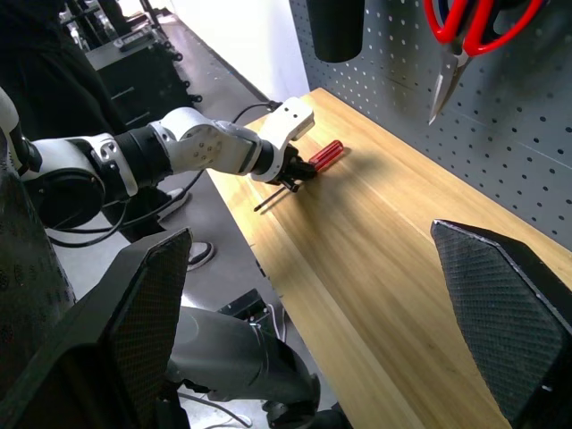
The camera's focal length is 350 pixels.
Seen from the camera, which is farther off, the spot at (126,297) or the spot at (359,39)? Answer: The spot at (359,39).
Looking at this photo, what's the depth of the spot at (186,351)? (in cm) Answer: 38.1 centimetres.
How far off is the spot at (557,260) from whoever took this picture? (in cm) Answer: 36.5 centimetres.
